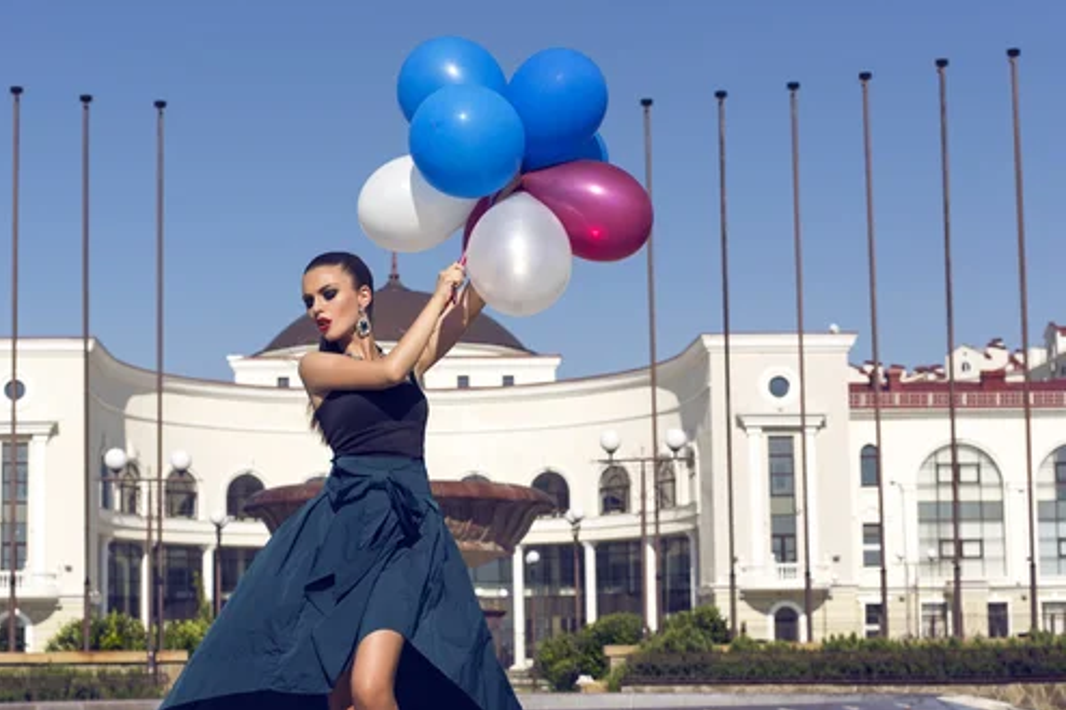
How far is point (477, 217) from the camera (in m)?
5.500
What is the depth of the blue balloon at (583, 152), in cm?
547.3
